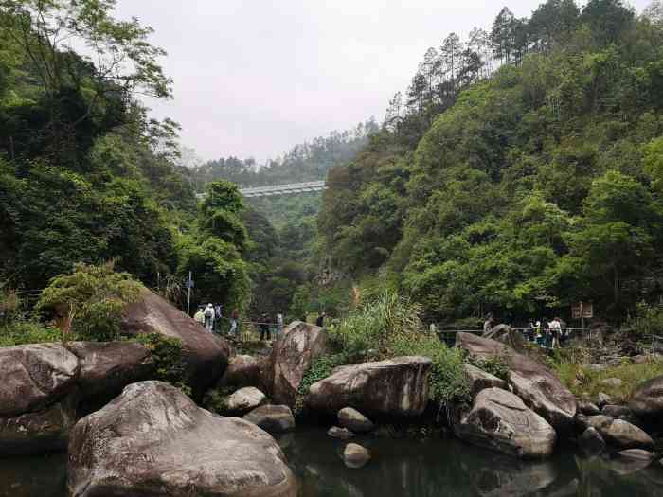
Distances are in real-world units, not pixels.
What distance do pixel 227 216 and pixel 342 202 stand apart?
21.3 metres

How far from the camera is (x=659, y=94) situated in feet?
97.5

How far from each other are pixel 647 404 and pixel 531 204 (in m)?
15.0

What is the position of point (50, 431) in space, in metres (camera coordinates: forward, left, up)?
(9.84, 5.37, -3.50)

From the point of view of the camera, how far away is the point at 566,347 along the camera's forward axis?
1725cm

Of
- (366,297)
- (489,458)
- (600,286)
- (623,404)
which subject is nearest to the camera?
(489,458)

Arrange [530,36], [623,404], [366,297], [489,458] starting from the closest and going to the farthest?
1. [489,458]
2. [623,404]
3. [366,297]
4. [530,36]

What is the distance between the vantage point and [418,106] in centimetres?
5609

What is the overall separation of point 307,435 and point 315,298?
1124 inches

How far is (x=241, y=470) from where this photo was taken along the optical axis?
7.34 metres

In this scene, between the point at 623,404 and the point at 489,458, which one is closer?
the point at 489,458

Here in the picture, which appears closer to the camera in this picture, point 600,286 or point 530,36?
point 600,286

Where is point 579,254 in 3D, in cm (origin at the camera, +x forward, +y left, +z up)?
(2100, -1012, -23)

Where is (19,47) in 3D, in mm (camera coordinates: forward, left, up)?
(21062, 12790, 8229)

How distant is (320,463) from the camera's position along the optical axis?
33.3 ft

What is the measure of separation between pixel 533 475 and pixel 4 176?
16615mm

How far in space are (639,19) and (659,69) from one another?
15549mm

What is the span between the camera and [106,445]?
7574mm

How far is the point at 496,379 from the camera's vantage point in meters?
13.1

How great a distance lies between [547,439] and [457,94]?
46.6 meters

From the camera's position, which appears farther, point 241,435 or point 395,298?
point 395,298

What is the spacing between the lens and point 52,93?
68.1 feet

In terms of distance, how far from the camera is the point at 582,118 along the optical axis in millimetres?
33750
